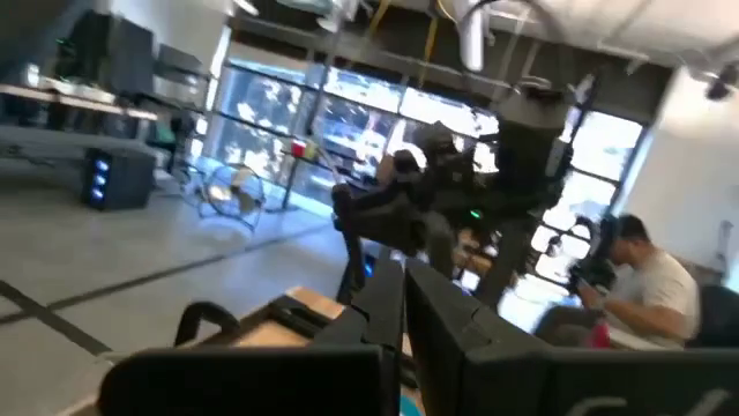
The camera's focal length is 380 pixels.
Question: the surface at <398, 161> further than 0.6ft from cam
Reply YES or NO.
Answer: YES

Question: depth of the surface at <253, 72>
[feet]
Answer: 16.5ft

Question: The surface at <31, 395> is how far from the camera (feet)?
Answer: 4.4ft

